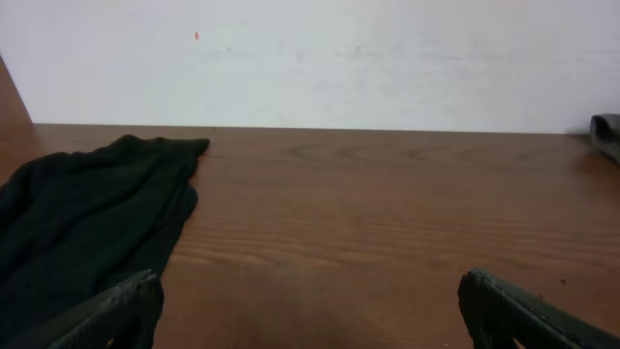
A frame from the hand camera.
[request] Figure out the distance from the fingertips to the black garment @ (98, 205). Reply in plain English.
[reply] 35.3 centimeters, roughly.
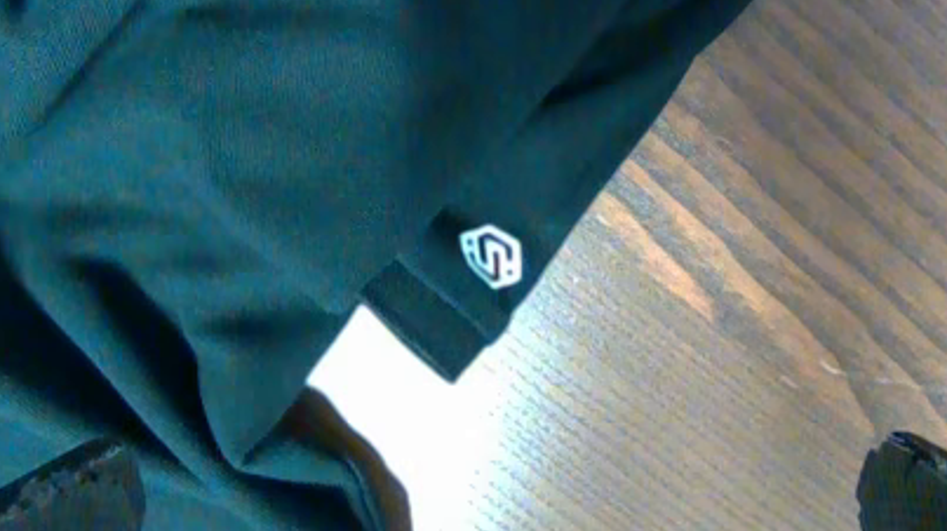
[request] Figure out the distance from the fingertips to the dark garment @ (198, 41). Reply in plain English.
[reply] 13.3 centimeters, roughly.
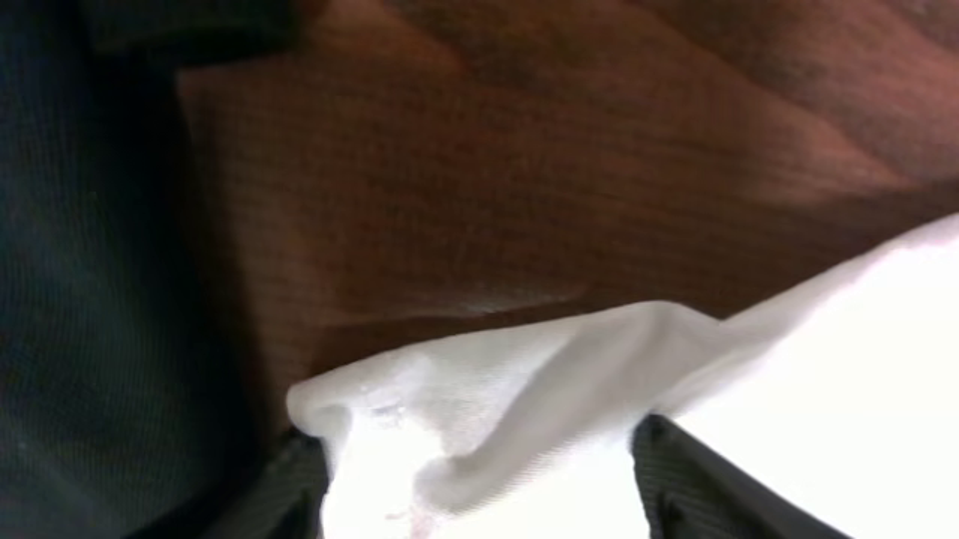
[request] Figure out the distance from the fingertips to the black garment @ (128, 428). Reply in plain English.
[reply] 6.3 centimeters, roughly.
